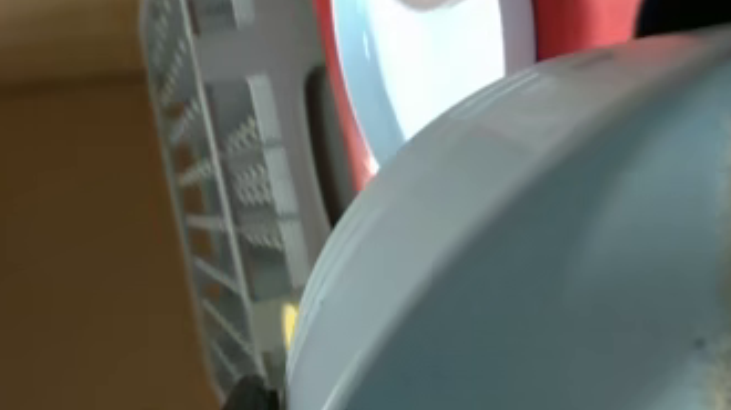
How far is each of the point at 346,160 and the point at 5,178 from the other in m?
0.832

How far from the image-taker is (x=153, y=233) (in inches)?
45.84

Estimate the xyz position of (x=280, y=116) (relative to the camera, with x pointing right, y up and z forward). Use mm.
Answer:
(-60, 62, 495)

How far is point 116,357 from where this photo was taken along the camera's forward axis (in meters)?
1.134

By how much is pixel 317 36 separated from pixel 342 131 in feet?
0.228

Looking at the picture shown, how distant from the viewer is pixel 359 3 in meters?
0.413

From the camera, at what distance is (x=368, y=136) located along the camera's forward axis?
419mm

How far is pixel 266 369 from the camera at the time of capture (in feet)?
1.610

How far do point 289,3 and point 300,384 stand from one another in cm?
44.4

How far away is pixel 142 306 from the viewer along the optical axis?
3.775ft

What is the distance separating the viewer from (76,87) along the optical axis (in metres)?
1.150

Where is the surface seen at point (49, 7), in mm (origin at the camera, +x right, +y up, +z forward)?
(-431, 268, 920)

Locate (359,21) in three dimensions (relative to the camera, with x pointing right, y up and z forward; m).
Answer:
(-0.004, 0.108, 0.418)

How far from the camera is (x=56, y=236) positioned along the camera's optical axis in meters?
1.124

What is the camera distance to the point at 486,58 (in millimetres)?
310
